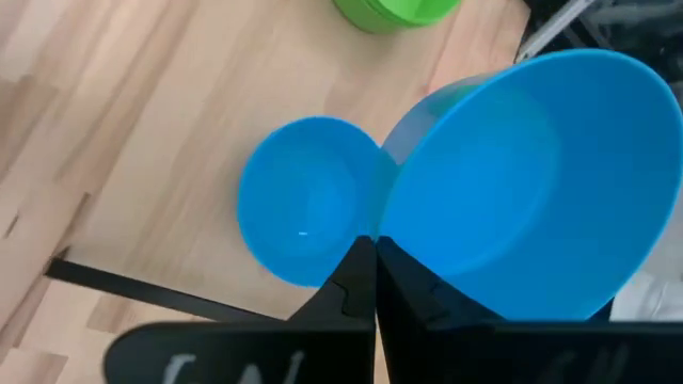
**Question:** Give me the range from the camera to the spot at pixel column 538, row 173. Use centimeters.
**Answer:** Depth: 16.6 centimeters.

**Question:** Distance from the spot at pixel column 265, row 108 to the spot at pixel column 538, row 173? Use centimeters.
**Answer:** Roughly 19.5 centimeters.

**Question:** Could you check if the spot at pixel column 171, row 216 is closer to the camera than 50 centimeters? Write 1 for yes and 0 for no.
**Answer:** 1

